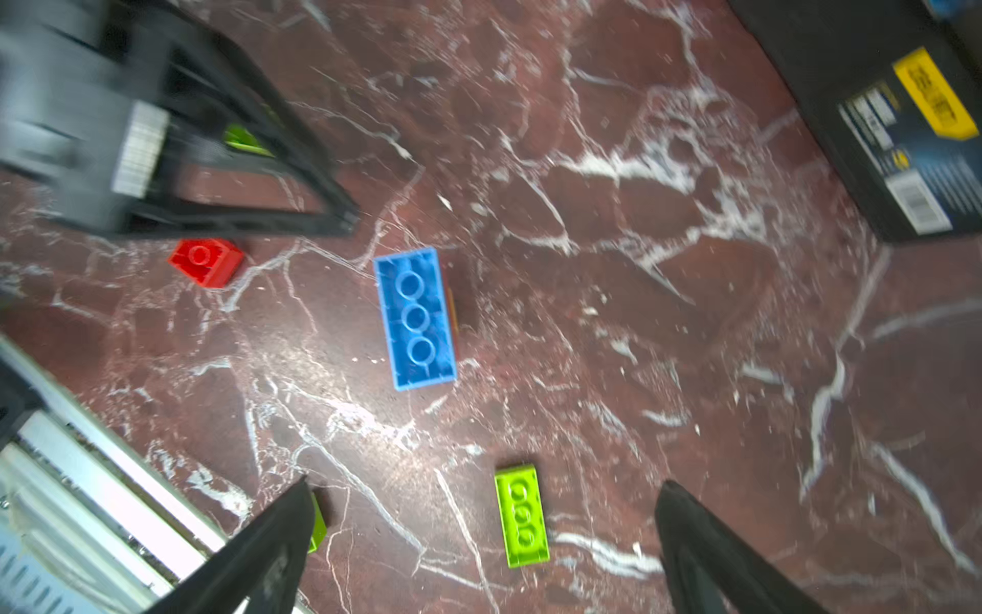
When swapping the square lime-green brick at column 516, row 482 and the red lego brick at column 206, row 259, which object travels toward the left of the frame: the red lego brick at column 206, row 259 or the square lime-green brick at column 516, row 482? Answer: the square lime-green brick
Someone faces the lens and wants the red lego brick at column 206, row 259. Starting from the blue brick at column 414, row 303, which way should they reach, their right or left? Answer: right
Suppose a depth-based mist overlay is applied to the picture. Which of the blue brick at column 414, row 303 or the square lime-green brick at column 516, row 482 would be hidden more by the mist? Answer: the square lime-green brick
